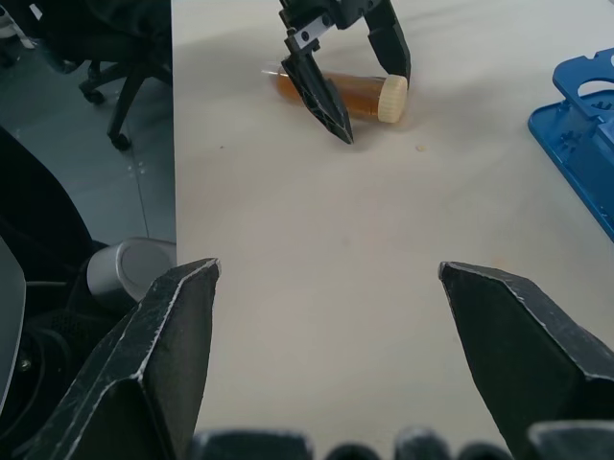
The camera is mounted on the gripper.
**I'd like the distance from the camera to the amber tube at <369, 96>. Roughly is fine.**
The camera is separated from the amber tube at <369, 96> by 27 centimetres.

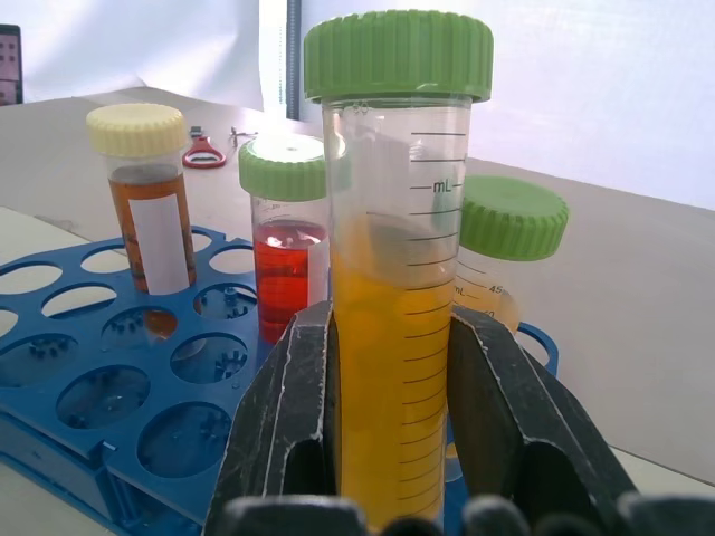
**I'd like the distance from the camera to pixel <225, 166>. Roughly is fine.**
The camera is separated from pixel <225, 166> by 50 centimetres.

